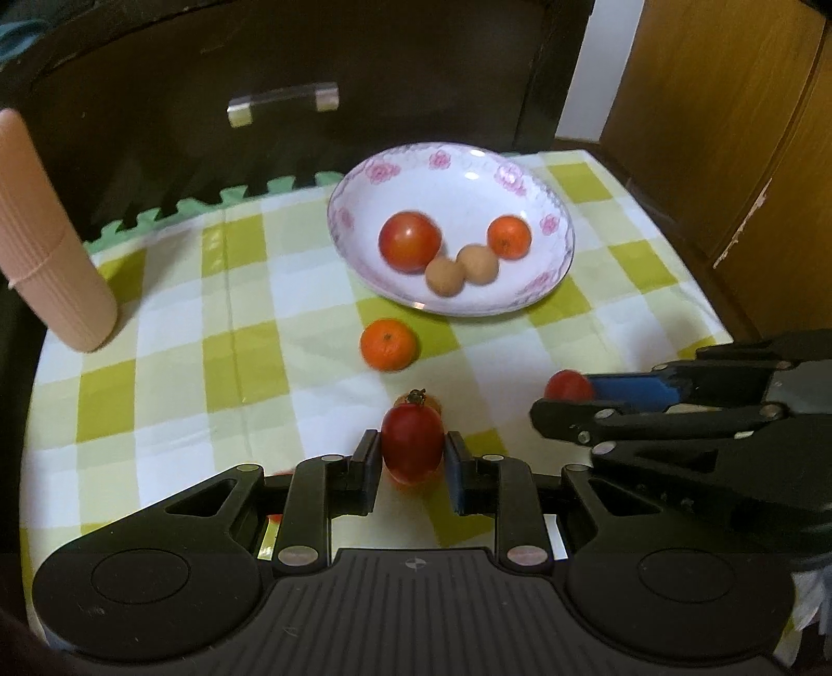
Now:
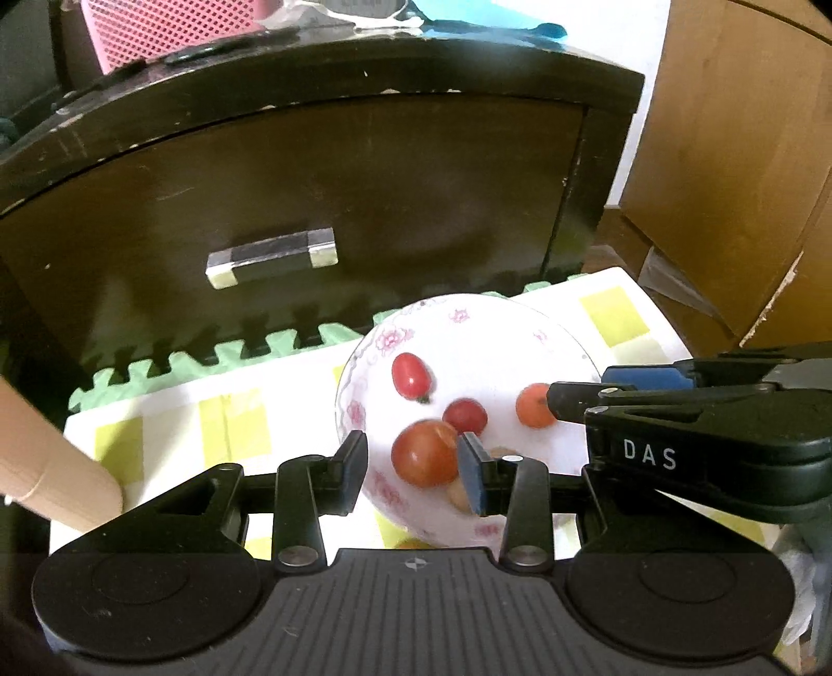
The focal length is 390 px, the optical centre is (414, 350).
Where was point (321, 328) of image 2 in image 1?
[317, 175]
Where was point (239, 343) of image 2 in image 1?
[243, 187]
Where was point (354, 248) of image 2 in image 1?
[352, 102]
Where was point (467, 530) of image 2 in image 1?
[443, 308]
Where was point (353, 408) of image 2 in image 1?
[343, 213]
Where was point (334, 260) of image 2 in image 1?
[335, 105]
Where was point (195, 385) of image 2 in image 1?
[199, 220]
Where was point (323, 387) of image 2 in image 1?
[317, 213]
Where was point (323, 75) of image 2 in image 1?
out of view
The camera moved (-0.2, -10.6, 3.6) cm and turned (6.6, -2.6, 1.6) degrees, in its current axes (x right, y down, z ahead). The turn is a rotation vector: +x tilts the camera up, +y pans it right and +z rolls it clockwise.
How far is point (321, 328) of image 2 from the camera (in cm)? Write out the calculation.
In image 1: (317, 175)
Lens distortion: too large to triangulate
Depth by eye ≈ 32.0 cm
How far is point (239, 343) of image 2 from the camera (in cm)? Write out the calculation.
In image 1: (243, 187)
Lens distortion: too large to triangulate
Depth by eye ≈ 30.8 cm
